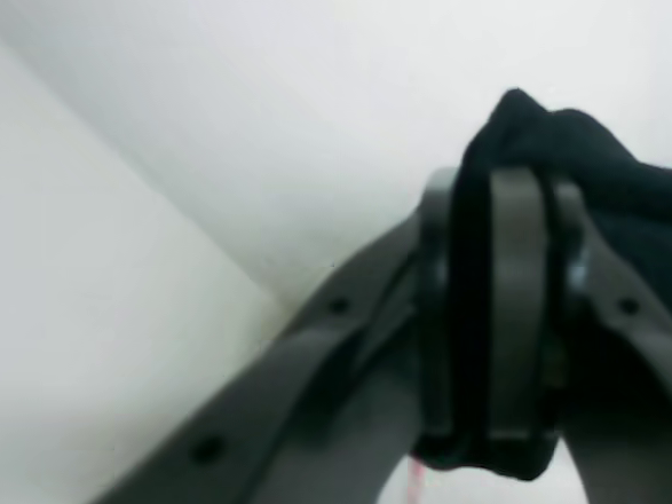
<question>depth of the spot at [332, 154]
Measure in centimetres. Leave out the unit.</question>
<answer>66.5</answer>
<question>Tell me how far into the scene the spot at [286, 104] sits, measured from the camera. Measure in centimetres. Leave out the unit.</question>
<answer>63.2</answer>
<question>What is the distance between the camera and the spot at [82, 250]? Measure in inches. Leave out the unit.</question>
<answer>27.8</answer>
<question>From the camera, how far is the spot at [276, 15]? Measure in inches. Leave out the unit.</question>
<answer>22.1</answer>
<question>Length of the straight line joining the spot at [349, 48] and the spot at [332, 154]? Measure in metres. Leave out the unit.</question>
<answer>0.130</answer>
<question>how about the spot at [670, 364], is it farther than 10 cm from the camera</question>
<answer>No</answer>
